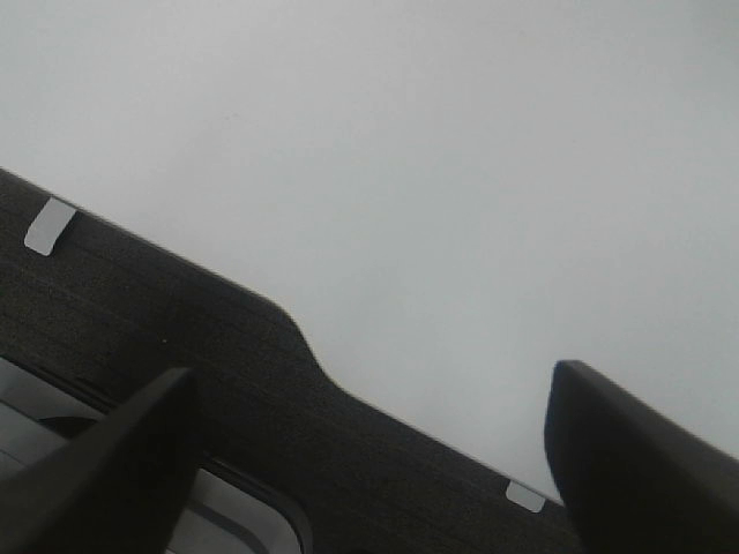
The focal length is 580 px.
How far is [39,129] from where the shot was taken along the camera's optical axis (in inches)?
13.33

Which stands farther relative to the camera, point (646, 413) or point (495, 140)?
point (495, 140)

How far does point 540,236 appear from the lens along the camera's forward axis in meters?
0.322

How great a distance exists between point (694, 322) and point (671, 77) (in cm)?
14.5

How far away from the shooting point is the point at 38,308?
1085mm

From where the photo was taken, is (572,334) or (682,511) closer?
(682,511)

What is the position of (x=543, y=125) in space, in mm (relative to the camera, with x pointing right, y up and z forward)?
(102, 77, 340)

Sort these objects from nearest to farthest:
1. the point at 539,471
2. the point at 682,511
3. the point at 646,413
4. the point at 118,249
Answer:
the point at 682,511
the point at 646,413
the point at 539,471
the point at 118,249

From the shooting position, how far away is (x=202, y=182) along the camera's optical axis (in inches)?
13.05

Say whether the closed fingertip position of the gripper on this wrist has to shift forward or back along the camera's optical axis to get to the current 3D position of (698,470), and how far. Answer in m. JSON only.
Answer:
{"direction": "back", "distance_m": 0.042}

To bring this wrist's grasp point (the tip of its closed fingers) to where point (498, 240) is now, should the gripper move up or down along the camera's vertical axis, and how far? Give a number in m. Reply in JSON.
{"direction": "up", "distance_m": 0.040}

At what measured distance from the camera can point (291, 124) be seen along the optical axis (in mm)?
341

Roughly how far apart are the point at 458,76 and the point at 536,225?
0.336 feet

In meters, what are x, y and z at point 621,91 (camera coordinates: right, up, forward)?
(0.148, 0.097, 0.343)

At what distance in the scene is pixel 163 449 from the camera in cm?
10.1

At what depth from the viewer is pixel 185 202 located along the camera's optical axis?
0.328 meters

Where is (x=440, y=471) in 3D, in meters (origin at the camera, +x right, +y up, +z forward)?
(0.124, -0.376, 1.017)

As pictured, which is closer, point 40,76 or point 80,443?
point 80,443

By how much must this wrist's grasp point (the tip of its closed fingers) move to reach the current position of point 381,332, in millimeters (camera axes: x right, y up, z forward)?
(6, -9, 189)

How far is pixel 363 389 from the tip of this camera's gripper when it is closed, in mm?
185

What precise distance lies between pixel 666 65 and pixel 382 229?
0.196 metres

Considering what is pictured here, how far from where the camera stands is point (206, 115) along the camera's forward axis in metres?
0.342

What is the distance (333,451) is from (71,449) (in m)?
0.987

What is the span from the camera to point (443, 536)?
985mm

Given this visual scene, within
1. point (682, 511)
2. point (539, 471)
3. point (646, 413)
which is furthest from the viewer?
point (539, 471)

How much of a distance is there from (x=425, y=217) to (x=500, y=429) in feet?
0.394

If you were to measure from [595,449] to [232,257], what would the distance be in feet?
0.822
